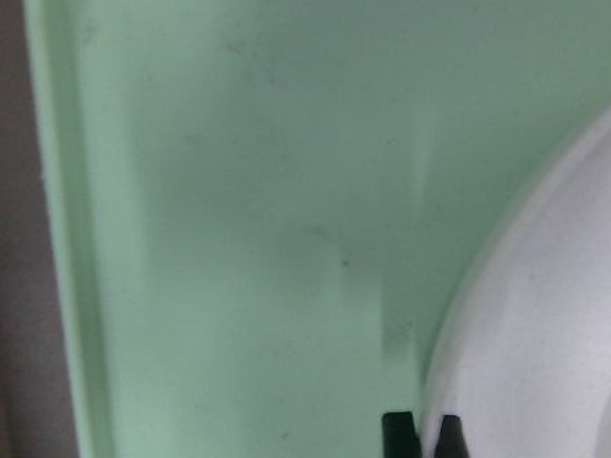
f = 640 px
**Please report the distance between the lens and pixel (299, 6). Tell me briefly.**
About 147 mm.

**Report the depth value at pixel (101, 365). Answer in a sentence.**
Its depth is about 161 mm.

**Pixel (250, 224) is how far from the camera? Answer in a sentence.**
Its depth is about 160 mm.

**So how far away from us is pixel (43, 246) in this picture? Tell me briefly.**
155 mm.

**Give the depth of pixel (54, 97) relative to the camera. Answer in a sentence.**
That's 142 mm.

